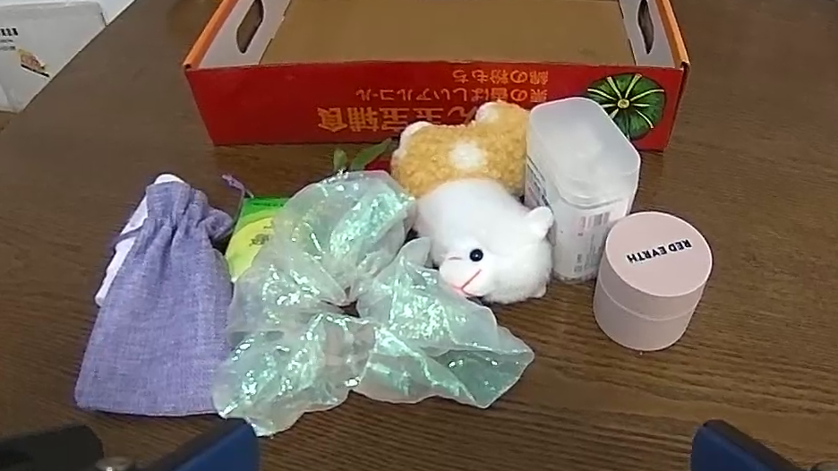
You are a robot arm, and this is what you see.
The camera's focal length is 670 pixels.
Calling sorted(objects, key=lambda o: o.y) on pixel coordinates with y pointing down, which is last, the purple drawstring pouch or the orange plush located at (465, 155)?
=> the purple drawstring pouch
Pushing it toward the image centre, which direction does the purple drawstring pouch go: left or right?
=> right
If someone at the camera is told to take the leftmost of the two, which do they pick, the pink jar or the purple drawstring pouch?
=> the purple drawstring pouch
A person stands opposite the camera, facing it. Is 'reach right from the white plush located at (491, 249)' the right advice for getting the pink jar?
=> no
